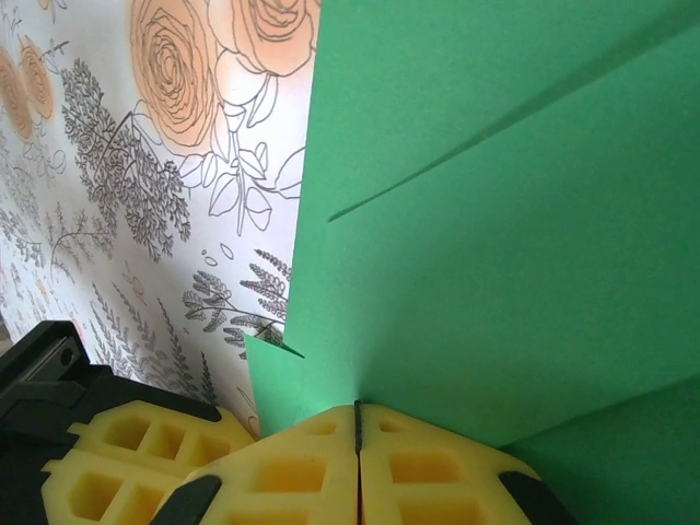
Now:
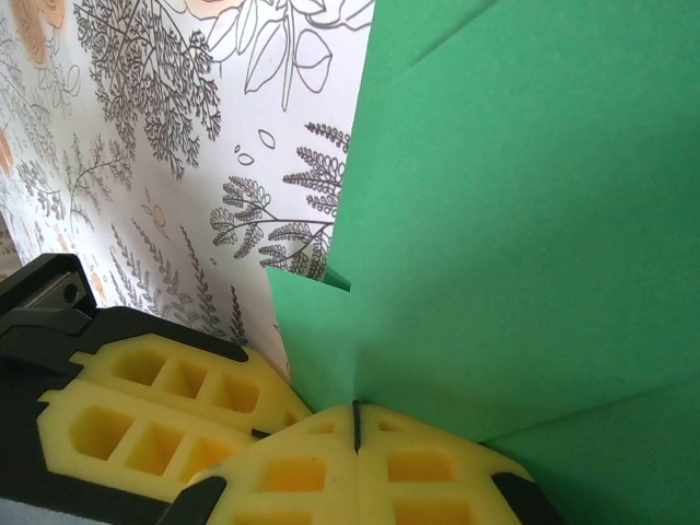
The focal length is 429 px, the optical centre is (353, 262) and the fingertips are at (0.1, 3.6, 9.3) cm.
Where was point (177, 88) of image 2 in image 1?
[154, 195]
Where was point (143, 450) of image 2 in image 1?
[130, 509]
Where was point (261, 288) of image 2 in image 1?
[226, 357]
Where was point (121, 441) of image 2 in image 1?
[111, 503]
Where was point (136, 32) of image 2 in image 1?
[118, 144]
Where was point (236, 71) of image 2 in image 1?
[202, 198]
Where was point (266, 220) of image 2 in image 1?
[228, 308]
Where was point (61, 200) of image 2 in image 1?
[42, 251]
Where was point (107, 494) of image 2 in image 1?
out of view
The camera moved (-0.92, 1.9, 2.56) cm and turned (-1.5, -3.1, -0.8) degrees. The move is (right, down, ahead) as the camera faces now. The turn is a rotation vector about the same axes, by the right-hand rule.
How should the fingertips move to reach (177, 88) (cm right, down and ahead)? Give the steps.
In image 1: (154, 195)
Lens distortion: small
Corrected for the turn = (154, 195) rotated by (1.5, 3.1, 0.8) degrees = (182, 183)
Parallax in y = 183 - 88 = 95 px
Pixels from centre = 183 - 262 = -79 px
Depth = (focal length * move down - pixels from centre * move ahead) / parallax = (429 * 1.9 - (-79) * 2.56) / 95 = (815.1 - (-202.24)) / 95 = 1017.34 / 95 = 10.7 cm
Right of the camera = (x - centre x) * depth / focal length = (177 - 353) * 10.7 / 429 = -4.4 cm
Down from the camera = (y - centre y) * depth / focal length = (88 - 262) * 10.7 / 429 = -4.3 cm
Offset = (right, down, depth) - fingertips = (-4.4, -4.3, 10.7) - (0.1, 3.6, 9.3) = (-4.5, -7.9, 1.4) cm
Would closing now pinch that exact spot? no
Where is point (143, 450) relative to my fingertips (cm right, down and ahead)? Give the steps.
In image 1: (130, 509)
Lens distortion: small, but there's too little parallax to triangulate reliably
Depth ~ 8.6 cm
Right of the camera = (x - centre x) * depth / focal length = (143 - 353) * 8.6 / 429 = -4.2 cm
Down from the camera = (y - centre y) * depth / focal length = (450 - 262) * 8.6 / 429 = 3.8 cm
Offset = (right, down, depth) - fingertips = (-4.2, 3.8, 8.6) - (0.1, 3.6, 9.3) = (-4.3, 0.2, -0.7) cm
Would closing now pinch that exact spot? maybe
